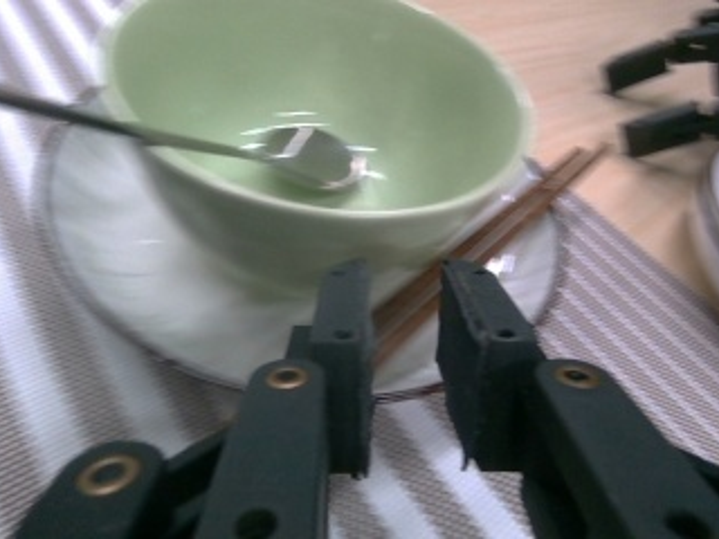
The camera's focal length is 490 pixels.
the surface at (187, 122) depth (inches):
6.6
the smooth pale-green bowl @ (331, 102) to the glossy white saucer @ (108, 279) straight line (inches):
4.4
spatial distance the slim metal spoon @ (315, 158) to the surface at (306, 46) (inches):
1.7
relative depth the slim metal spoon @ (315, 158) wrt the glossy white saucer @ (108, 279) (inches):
1.7
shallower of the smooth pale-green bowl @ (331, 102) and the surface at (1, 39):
smooth pale-green bowl @ (331, 102)
